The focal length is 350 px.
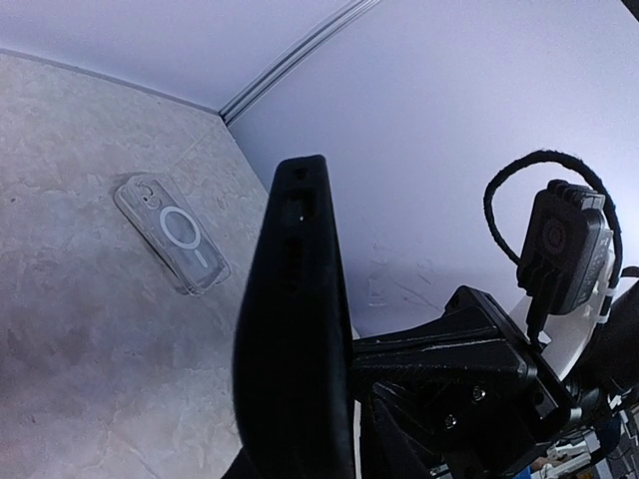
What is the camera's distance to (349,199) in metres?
0.716

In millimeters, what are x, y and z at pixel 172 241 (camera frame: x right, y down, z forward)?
(-160, 2, 358)

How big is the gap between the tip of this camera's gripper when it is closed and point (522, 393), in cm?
9.9

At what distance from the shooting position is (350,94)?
695mm

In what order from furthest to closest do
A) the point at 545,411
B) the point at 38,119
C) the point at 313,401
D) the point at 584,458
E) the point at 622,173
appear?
the point at 584,458, the point at 622,173, the point at 38,119, the point at 545,411, the point at 313,401

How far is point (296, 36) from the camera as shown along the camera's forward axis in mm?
670

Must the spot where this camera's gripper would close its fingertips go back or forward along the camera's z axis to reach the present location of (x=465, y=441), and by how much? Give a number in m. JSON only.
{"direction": "forward", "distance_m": 0.046}

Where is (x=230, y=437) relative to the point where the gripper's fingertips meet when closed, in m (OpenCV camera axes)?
(-0.084, 0.130, 0.187)

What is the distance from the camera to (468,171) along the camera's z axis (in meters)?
0.628

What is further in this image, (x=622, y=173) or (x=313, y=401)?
(x=622, y=173)

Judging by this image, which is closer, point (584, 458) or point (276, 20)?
point (276, 20)

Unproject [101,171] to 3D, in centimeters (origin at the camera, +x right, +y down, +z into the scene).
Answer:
(-24.4, -7.7, 33.5)

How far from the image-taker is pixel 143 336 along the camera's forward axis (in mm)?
274

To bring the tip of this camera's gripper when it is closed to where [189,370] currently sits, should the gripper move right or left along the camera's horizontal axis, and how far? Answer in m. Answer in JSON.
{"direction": "left", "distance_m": 0.122}

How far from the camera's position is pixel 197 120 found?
61.2cm

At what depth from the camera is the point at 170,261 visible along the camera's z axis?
1.142ft

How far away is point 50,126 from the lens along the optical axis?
11.57 inches

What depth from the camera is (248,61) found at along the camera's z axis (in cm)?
66.6

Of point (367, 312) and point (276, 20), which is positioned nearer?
point (276, 20)

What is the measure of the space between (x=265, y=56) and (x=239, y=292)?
526mm

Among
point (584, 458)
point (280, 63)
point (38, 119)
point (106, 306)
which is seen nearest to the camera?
point (106, 306)

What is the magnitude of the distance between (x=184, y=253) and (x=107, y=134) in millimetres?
192

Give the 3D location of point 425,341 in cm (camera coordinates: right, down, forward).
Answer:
(4.4, 4.3, 14.1)

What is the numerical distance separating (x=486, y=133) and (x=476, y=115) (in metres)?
0.040

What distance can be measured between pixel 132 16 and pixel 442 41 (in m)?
0.578

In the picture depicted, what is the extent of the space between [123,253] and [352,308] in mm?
517

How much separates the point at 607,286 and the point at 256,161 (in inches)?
29.39
